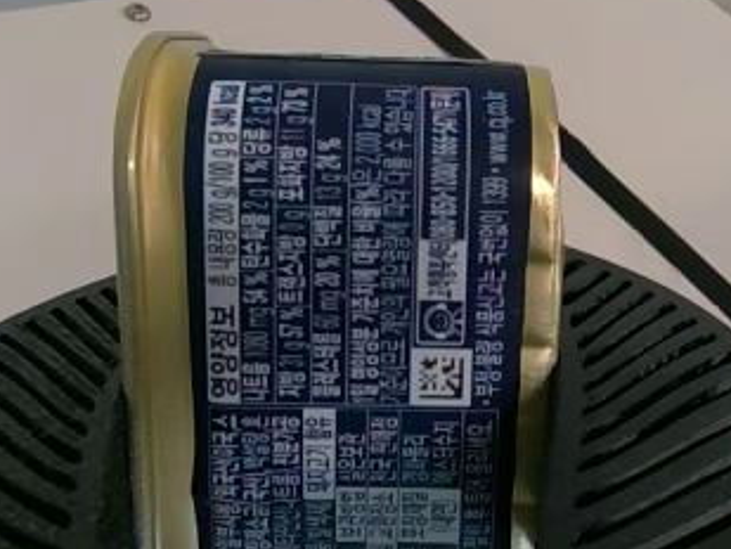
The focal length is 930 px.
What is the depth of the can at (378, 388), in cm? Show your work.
Actual size ≈ 4.7 cm
Edges: (127, 397), (548, 382)
Size in the image = sqrt((548 - 127)^2 + (397 - 382)^2) = 421 px
Depth = focal length * actual size / size in the image = 930 * 4.7 / 421 = 10.4 cm
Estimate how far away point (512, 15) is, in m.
0.628
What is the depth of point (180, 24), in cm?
50.4
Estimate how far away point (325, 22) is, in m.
0.550
